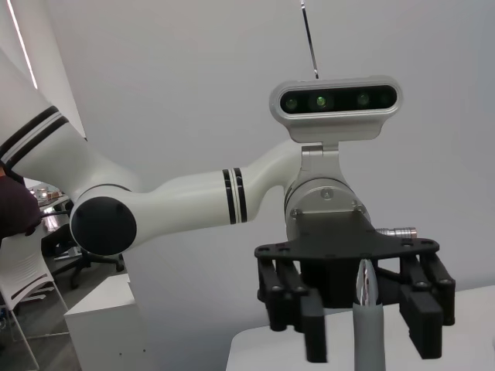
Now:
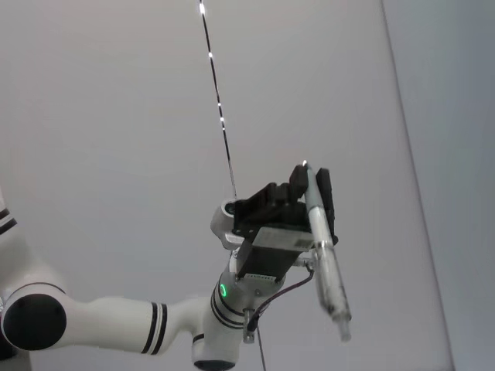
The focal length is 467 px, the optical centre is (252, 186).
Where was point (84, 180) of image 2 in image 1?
[153, 72]
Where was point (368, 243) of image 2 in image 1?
[484, 126]
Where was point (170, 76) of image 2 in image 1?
out of view
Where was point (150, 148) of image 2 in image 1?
[219, 29]
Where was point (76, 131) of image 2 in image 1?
[138, 16]
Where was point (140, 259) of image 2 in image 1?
[218, 154]
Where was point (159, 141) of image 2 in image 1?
[228, 19]
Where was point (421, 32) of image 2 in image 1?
out of view
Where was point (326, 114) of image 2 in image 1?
out of view
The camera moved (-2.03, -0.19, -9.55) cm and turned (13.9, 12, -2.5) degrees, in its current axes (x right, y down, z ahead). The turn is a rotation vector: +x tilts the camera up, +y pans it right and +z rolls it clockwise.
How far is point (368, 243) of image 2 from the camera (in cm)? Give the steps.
In image 1: (484, 126)
Lens distortion: small
Without the rotation = (484, 126) rotated by (-13.9, -12, 2.5) degrees = (372, 248)
Shift in y = 248 - 243 = 5 px, too small to triangulate
Depth by eye ≈ 91.4 cm
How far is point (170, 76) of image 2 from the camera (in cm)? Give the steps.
In image 1: out of view, so can't triangulate
Depth by eye ≈ 89.5 cm
